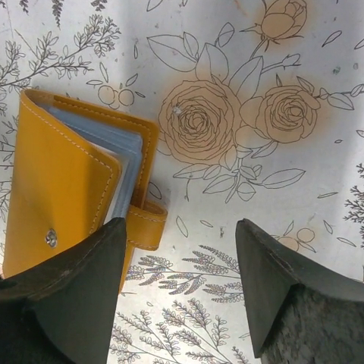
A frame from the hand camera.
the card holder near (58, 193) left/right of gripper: left
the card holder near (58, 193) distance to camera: 5.7 inches
